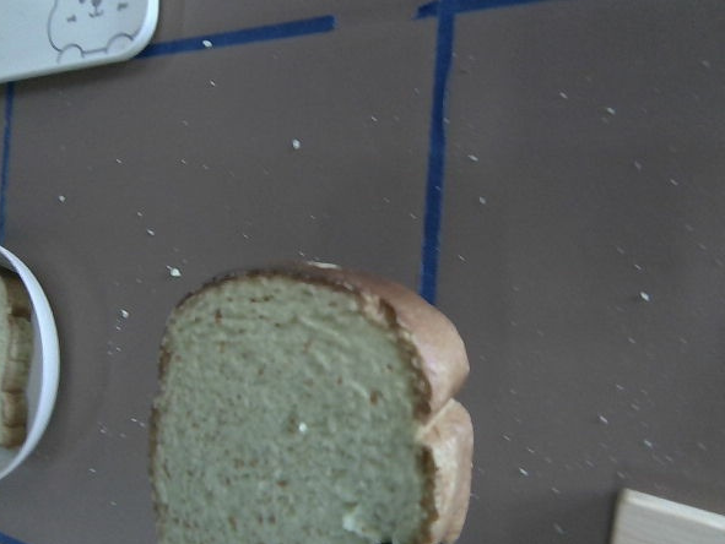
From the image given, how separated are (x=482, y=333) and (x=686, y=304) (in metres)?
0.097

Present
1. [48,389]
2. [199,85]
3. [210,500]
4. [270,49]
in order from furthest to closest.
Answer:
[48,389]
[199,85]
[270,49]
[210,500]

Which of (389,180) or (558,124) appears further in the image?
(389,180)

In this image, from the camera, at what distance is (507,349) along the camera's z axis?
0.299m

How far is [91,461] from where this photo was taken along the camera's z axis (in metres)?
0.435

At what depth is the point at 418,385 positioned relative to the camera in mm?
125

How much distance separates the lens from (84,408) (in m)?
0.440

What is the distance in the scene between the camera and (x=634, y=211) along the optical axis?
0.274 meters

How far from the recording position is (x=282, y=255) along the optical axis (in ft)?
1.188

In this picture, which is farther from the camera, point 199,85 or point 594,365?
point 199,85

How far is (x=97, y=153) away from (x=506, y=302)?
13.09 inches

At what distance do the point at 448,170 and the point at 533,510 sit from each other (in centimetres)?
18.4

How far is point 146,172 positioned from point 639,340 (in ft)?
1.122

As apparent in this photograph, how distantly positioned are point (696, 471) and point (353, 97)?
0.872ft

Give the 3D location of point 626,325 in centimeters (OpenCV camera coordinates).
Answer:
(12.8, 2.6, 27.4)

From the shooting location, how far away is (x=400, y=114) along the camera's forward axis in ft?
1.076

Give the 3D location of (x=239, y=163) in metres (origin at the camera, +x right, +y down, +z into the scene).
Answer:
(-0.082, -0.072, 0.379)

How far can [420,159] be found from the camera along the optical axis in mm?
322

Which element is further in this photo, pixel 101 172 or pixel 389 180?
pixel 101 172

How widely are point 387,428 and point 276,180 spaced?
0.859 feet

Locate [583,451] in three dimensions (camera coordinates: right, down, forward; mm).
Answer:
(109, 89, 281)

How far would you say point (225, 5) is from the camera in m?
0.388

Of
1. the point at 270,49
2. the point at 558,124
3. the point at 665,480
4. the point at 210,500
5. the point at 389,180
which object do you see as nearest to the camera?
the point at 210,500
